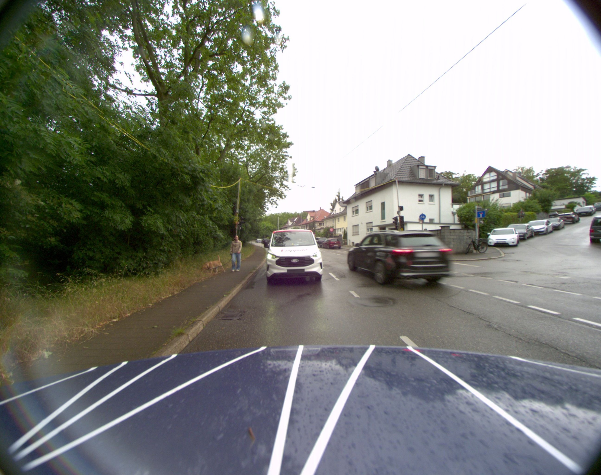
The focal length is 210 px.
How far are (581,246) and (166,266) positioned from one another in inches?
1063

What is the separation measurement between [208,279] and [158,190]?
358cm

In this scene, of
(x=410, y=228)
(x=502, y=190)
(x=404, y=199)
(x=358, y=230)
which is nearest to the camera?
(x=410, y=228)

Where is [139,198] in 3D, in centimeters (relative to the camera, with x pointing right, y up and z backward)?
(-498, 126, -647)

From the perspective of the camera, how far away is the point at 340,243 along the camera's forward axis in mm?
28381

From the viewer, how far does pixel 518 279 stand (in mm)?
7309

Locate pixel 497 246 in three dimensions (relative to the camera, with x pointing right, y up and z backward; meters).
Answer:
(16.03, -0.53, -17.29)

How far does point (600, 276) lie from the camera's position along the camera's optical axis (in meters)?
7.28

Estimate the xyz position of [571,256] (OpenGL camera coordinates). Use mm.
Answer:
(14871, -937, -11633)

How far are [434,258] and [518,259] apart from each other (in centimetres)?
1173

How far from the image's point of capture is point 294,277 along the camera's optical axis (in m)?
6.70

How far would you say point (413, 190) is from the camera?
79.9 feet

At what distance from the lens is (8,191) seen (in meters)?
3.15

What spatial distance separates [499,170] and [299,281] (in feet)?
221

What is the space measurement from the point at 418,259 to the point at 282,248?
423 centimetres

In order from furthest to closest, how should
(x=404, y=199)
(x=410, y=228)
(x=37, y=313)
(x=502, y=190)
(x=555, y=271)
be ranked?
(x=502, y=190)
(x=404, y=199)
(x=410, y=228)
(x=555, y=271)
(x=37, y=313)

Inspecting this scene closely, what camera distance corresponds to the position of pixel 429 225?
20.8 meters

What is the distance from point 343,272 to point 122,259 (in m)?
8.17

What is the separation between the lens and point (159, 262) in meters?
7.38

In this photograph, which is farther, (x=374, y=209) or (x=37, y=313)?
(x=374, y=209)

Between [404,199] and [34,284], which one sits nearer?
[34,284]

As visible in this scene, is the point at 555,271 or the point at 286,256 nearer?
the point at 286,256

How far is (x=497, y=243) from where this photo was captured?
56.4 feet
